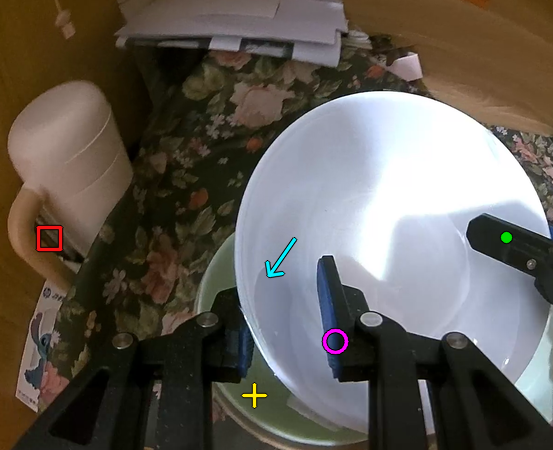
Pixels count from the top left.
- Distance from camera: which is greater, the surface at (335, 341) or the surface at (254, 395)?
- The surface at (254, 395)
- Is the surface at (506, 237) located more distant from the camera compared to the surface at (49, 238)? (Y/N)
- N
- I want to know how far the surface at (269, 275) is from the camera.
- About 104 mm
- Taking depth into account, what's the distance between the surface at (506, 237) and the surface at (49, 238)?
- About 308 mm
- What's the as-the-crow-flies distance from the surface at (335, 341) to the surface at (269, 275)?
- About 38 mm
